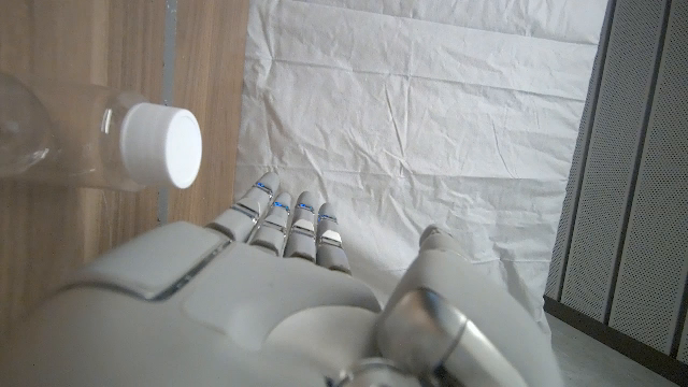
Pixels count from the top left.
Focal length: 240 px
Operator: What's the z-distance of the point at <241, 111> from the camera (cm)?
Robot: About 47.8 cm from the camera.
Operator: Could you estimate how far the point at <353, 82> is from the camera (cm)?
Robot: Close to 51.0 cm.
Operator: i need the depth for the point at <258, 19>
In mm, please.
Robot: About 472 mm from the camera.
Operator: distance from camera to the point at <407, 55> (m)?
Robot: 0.521 m.
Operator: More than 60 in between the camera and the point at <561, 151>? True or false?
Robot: false
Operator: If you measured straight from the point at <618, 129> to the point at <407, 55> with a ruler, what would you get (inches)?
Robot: approx 47.6 in
